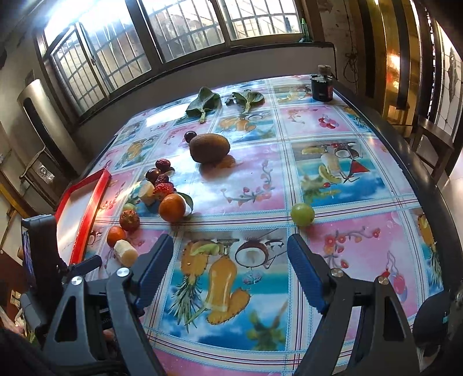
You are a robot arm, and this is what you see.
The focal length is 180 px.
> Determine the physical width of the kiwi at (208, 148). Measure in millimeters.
61
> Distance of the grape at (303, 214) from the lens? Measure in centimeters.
16.3
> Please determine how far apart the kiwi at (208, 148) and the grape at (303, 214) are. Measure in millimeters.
166
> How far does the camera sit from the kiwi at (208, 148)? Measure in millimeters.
259
